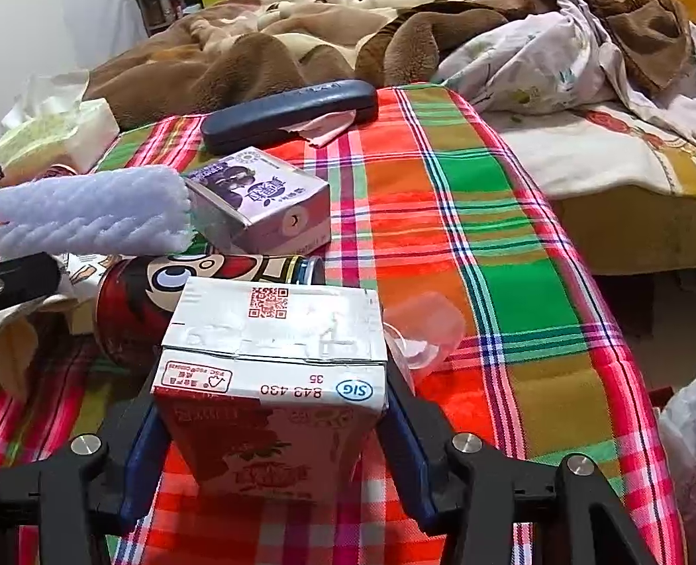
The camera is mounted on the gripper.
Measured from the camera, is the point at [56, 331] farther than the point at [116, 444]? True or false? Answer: True
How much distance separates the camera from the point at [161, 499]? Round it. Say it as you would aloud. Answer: Twelve centimetres
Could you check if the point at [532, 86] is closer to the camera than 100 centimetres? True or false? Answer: True
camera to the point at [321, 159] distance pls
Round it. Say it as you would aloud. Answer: Twenty-eight centimetres
